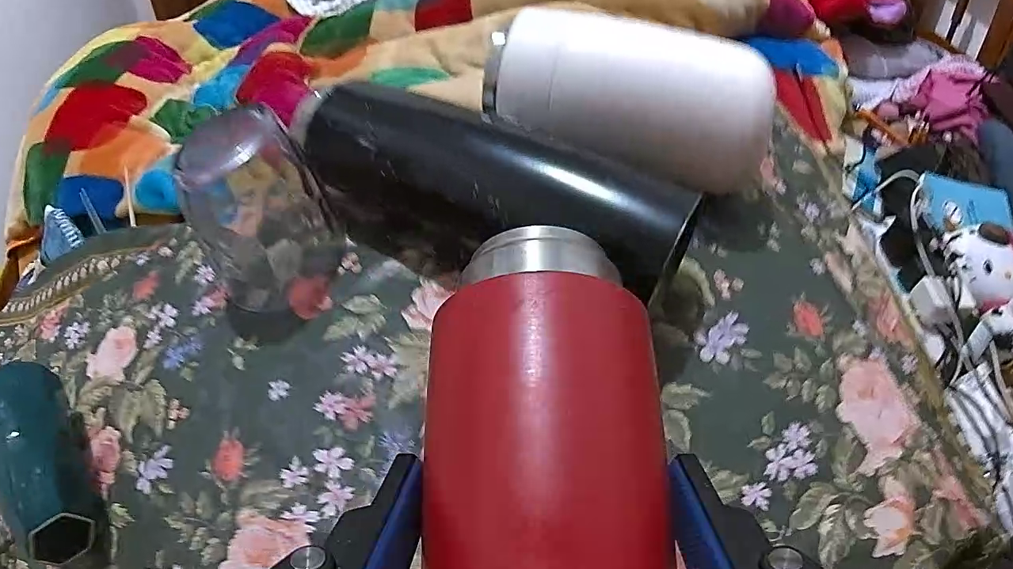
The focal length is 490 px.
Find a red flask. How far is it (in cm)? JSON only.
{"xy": [549, 551], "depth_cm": 8.7}
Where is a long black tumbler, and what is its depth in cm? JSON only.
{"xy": [413, 158], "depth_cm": 19.1}
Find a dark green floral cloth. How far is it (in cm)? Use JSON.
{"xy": [232, 447], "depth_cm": 17.9}
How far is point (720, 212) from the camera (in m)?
0.249
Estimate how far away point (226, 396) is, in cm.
19.1
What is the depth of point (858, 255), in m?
0.319
